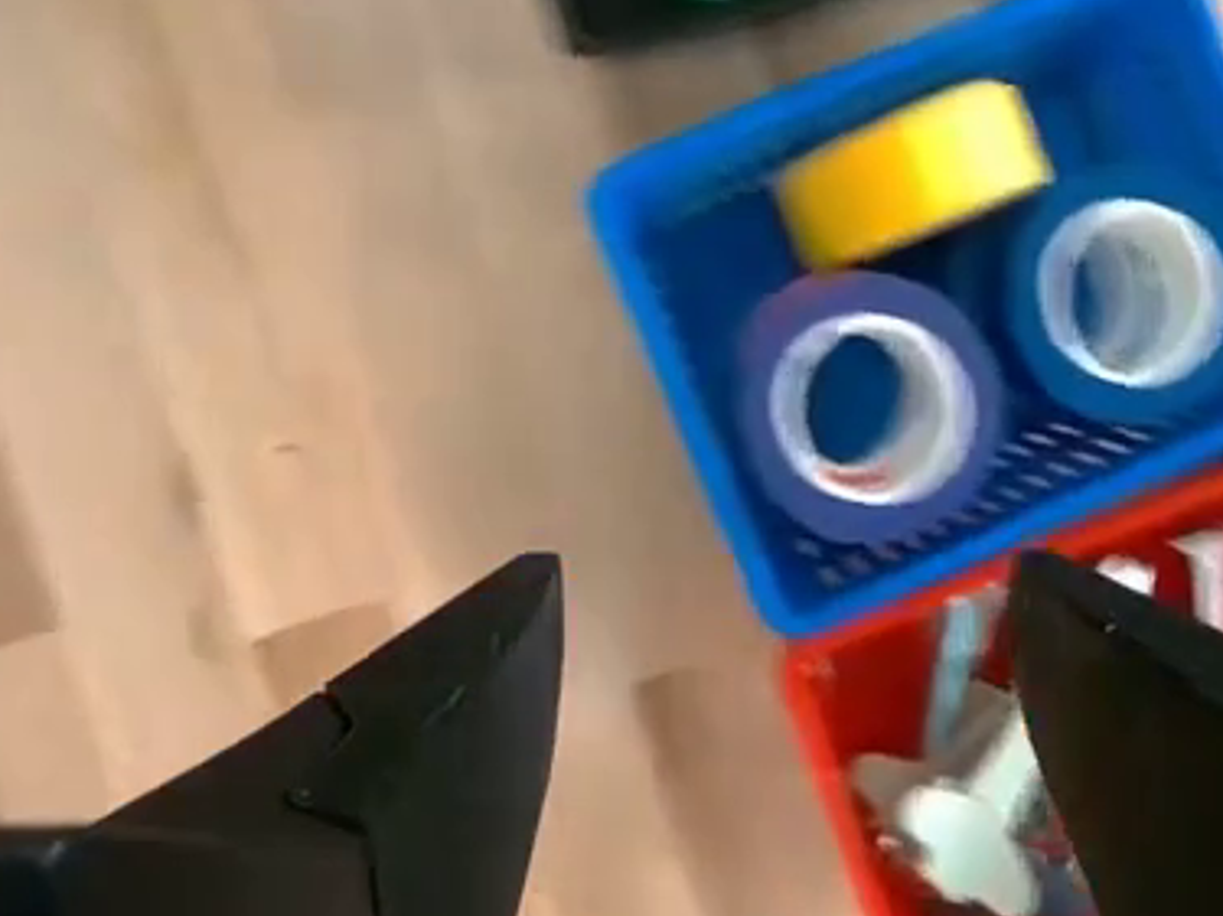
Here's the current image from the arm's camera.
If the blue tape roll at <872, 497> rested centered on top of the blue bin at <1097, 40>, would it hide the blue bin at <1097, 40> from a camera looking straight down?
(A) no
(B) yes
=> (A) no
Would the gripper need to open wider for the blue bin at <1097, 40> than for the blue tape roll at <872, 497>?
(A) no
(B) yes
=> (B) yes
